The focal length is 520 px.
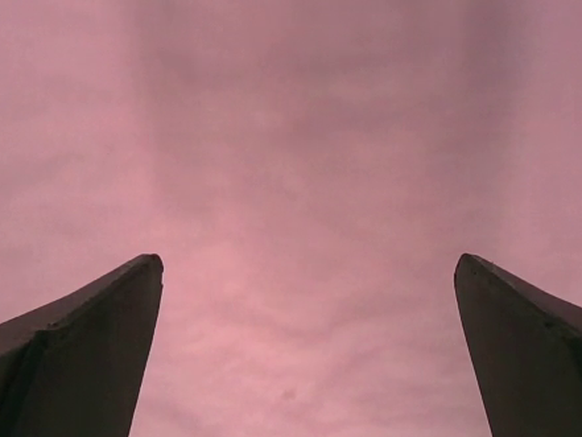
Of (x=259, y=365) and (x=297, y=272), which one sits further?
(x=259, y=365)

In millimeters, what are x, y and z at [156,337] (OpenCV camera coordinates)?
(-67, 59, 261)

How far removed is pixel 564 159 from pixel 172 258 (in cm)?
17.5

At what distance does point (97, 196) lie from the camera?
238 millimetres

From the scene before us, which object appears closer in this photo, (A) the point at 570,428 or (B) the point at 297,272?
(A) the point at 570,428

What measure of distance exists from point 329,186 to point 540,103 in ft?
0.295

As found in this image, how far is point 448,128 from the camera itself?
0.204 m

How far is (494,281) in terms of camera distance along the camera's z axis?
0.391 feet

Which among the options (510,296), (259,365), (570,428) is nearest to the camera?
(570,428)

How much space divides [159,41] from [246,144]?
54 millimetres

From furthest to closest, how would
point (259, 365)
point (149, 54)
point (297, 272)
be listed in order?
point (259, 365)
point (297, 272)
point (149, 54)

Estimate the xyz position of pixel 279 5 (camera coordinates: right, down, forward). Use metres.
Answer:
(-0.005, -0.082, 0.197)

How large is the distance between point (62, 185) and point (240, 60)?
102 mm

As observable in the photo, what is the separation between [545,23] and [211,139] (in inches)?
5.45

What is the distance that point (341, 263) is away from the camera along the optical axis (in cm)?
23.2

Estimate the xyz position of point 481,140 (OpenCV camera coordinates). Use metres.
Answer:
(0.076, -0.031, 0.203)

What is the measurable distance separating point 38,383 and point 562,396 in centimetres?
8.7

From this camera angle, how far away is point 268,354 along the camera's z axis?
0.840ft

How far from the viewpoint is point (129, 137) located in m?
0.226

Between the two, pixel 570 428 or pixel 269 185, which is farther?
pixel 269 185

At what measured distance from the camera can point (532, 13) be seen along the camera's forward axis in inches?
7.24

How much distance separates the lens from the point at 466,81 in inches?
7.73

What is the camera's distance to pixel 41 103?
0.742 ft
